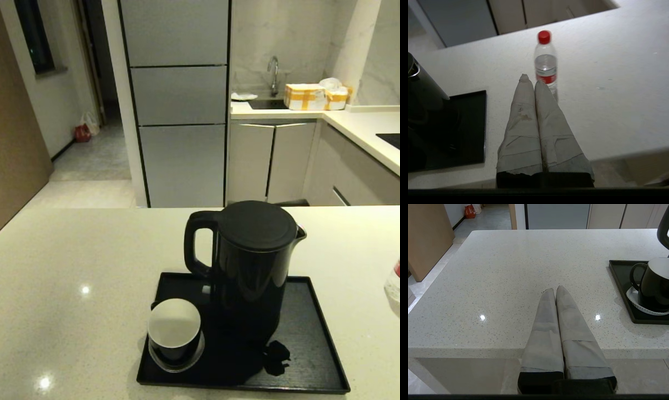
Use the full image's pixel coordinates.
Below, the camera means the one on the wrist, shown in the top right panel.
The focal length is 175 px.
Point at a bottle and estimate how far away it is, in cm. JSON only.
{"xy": [545, 59], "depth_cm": 43.3}
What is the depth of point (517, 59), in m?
0.66
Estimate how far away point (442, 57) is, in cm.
74.6
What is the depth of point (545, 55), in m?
0.43
